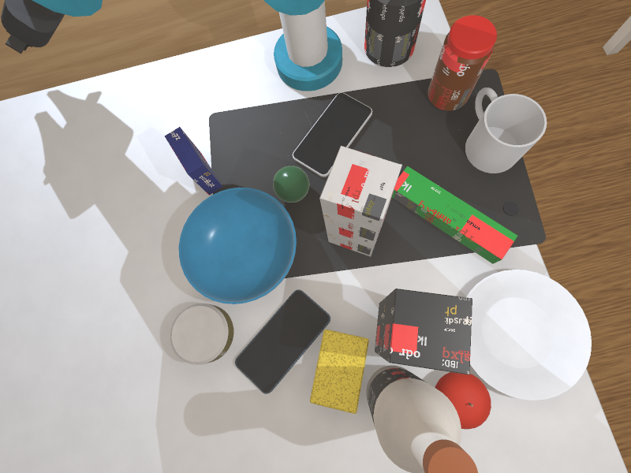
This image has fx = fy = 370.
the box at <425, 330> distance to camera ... 34.9 cm
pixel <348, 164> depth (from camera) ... 39.4 cm
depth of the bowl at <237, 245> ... 58.6 cm
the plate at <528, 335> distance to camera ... 51.8 cm
